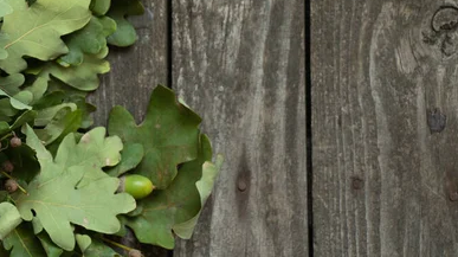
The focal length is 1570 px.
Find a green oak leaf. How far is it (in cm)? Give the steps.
Location: (70, 199)
Endpoints: (32, 180), (120, 224)
Apparent size = sqrt((120 - 32)**2 + (224 - 180)**2) = 98 px
Real size ~ 6.3 cm
Depth = focal length * real size / apparent size = 1570 * 6.3 / 98 = 100.9 cm
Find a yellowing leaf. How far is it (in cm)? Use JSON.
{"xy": [43, 25], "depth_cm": 101.6}
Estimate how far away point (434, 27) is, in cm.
108.3
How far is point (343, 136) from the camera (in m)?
1.080
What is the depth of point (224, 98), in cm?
107.5
